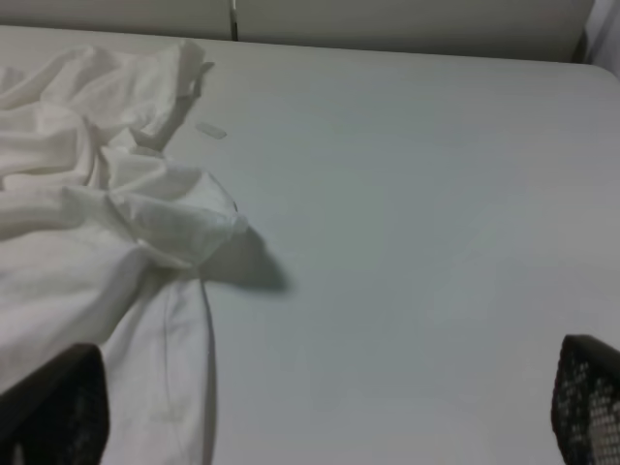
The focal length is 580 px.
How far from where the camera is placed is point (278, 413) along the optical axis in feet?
1.237

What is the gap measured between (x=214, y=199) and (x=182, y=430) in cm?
19.6

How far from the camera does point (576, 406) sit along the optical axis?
113 mm

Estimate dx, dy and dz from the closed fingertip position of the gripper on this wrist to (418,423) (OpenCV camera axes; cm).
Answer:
(6.7, 9.1, 26.0)

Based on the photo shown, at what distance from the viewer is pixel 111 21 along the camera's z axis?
701mm

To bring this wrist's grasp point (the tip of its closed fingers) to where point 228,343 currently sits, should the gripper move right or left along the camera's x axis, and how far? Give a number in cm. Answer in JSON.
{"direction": "left", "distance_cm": 6.0}

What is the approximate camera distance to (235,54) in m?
0.662

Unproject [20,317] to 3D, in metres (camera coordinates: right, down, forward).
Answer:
(-0.198, 0.056, 0.406)

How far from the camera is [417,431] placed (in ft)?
1.236

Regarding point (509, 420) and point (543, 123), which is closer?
point (509, 420)

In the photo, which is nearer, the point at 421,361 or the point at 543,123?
the point at 421,361

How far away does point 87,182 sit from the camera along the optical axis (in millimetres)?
498

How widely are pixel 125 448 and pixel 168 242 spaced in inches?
5.55

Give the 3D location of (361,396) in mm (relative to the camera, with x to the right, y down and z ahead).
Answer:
(36, 106, 387)

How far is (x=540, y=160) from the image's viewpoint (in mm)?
558

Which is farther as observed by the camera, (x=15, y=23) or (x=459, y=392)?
(x=15, y=23)

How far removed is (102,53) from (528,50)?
0.491 metres

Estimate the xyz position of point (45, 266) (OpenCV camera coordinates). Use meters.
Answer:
(-0.191, 0.022, 0.428)

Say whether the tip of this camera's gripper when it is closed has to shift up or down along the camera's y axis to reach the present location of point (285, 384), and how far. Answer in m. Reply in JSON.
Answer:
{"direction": "down", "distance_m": 0.068}

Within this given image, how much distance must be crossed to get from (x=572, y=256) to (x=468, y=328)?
0.122 metres

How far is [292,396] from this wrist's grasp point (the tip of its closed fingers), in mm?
275

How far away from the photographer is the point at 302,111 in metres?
0.594

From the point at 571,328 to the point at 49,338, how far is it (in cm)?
36.6

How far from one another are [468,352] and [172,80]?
1.292 feet

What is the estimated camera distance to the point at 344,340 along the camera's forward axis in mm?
410
